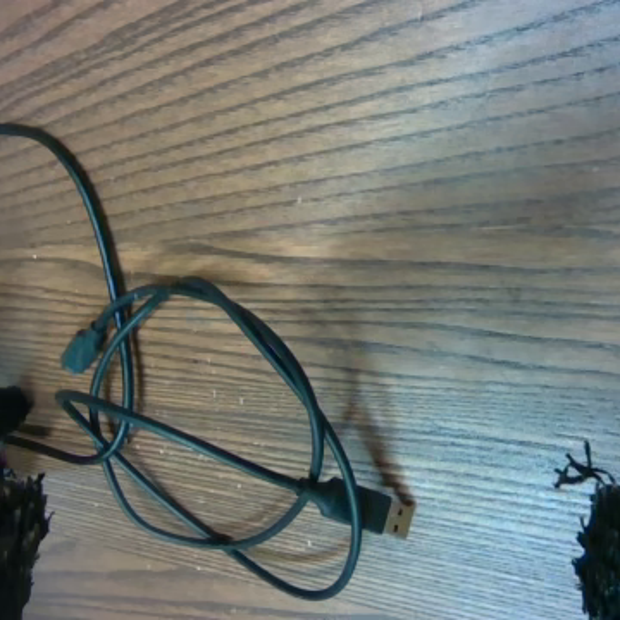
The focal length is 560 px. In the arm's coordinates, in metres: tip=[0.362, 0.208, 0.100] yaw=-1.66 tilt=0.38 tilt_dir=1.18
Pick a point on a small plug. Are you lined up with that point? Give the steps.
Small plug: at (85, 347)
Going straight down, the gripper lands at: (432, 318)
Gap right in the picture: about -0.151 m
Gap up in the picture: about -0.032 m
Picture right, in the arm's axes = (cos(yaw), sin(yaw)) = (cos(-1.66), sin(-1.66)) = (-0.089, -0.996)
Picture up, in the arm's axes = (-sin(yaw), cos(yaw)) = (0.996, -0.089)
Move = gap right * picture right + gap up * picture up = -0.151 * (-0.089, -0.996) + (-0.032) * (0.996, -0.089) = (-0.018, 0.153) m
New position = tip + move = (0.362, 0.208) + (-0.018, 0.153) = (0.344, 0.361) m
Distance to move = sqrt((-0.018)^2 + 0.153^2) = 0.154 m
Lined up (within 0.02 m)? 0.154 >= 0.02, so no
